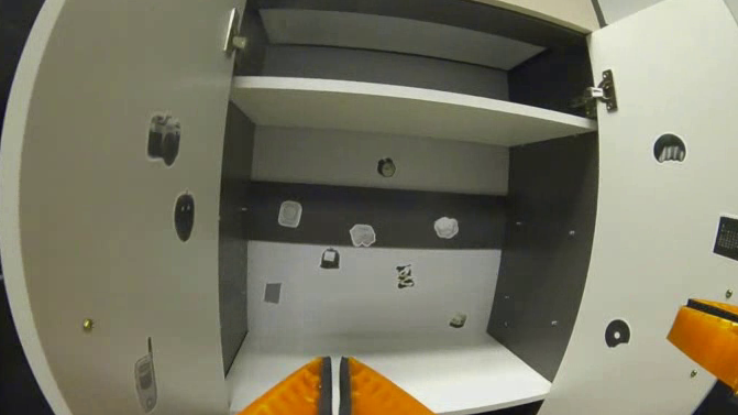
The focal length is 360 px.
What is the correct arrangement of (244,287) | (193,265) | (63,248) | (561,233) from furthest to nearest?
(244,287) → (561,233) → (193,265) → (63,248)

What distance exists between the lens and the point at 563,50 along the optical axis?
1.449ft

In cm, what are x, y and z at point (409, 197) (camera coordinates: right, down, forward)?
(7.7, -2.1, 65.9)

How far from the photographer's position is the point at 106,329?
0.434ft

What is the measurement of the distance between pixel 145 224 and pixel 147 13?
0.145 metres

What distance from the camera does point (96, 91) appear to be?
11.6 centimetres

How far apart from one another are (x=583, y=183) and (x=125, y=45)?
1.754ft

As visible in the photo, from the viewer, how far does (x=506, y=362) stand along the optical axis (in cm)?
54.5

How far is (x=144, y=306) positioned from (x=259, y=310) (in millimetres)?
488

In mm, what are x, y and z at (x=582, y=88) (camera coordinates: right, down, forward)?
(315, -191, 417)

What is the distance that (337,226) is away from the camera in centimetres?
64.6

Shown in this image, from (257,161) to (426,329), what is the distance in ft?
1.663

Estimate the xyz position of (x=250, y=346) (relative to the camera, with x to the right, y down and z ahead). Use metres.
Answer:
(-0.215, 0.295, 0.581)

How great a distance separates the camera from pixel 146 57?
0.156 m

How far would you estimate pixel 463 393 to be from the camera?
45.3cm

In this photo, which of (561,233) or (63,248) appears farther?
(561,233)

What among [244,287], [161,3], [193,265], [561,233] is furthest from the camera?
[244,287]

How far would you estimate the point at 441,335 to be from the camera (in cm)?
68.7

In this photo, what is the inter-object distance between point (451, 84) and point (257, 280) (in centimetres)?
56.6

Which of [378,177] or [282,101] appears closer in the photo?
[282,101]

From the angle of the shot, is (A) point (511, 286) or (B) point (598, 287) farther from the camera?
(A) point (511, 286)

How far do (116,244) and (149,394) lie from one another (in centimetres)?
12.0

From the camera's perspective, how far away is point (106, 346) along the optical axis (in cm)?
12.9
